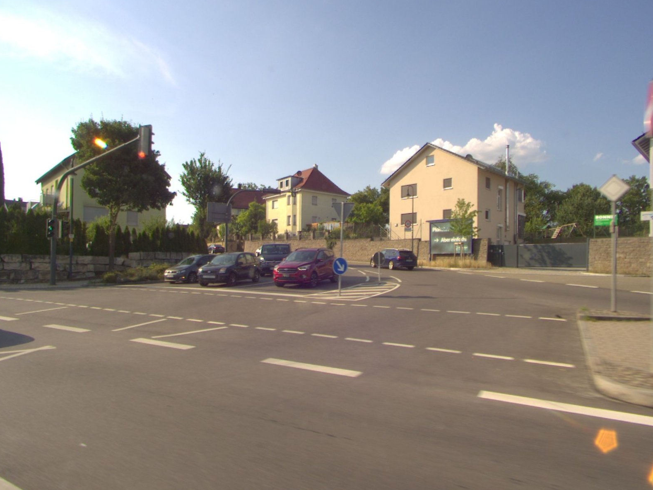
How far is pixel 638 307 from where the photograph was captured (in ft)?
37.6

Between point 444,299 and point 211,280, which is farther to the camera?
point 211,280

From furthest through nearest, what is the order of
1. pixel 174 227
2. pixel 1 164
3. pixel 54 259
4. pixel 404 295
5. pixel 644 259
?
1. pixel 1 164
2. pixel 174 227
3. pixel 644 259
4. pixel 54 259
5. pixel 404 295

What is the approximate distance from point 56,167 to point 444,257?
1513 inches

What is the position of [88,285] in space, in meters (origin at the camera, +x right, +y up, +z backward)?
(-12.03, -1.97, -19.94)

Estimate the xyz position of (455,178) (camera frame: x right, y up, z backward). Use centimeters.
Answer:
(1201, 599, -3879)

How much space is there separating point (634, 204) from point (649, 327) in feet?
247

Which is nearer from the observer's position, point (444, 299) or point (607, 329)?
point (607, 329)

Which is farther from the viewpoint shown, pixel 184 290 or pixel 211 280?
pixel 211 280

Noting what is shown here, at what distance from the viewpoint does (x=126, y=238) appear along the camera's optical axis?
27.7m

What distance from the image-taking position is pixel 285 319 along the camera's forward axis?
9453 mm

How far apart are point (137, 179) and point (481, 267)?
76.1 feet

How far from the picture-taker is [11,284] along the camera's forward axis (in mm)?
20216

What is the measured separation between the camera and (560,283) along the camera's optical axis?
1929 cm

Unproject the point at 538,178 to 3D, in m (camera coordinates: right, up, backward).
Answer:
(37.49, 11.34, -74.35)

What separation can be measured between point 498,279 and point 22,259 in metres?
26.3

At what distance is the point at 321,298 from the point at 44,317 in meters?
8.02

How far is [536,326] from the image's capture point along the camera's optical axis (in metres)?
8.68

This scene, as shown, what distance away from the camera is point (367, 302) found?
41.9 feet

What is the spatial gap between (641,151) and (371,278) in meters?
23.9

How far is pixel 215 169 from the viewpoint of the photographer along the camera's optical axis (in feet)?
124

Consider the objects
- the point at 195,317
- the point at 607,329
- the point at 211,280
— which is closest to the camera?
the point at 607,329

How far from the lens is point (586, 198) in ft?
180
